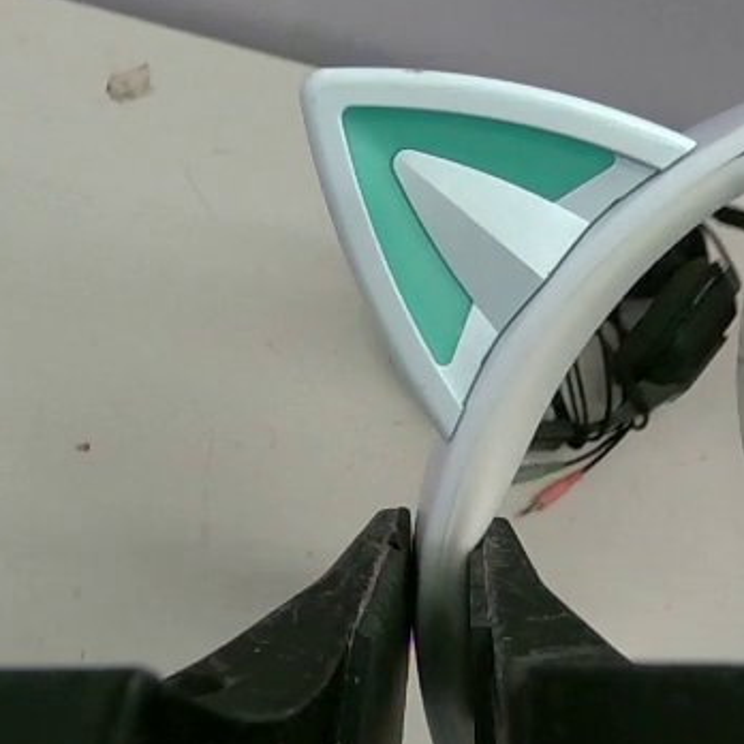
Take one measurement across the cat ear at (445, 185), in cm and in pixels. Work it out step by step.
Actual size ≈ 4.1 cm
Edges: (315, 75), (550, 274)
Size in the image = √((550 − 315)² + (274 − 75)²) = 308 px
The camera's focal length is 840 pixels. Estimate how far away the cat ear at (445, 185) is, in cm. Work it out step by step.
Depth = focal length × actual size / size in the image = 840 × 4.1 / 308 = 11.2 cm
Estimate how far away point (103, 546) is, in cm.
41.6
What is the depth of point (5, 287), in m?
0.447
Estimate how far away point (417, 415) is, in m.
0.479
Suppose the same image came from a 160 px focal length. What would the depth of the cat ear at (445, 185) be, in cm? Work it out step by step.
Depth = focal length × actual size / size in the image = 160 × 4.1 / 308 = 2.1 cm
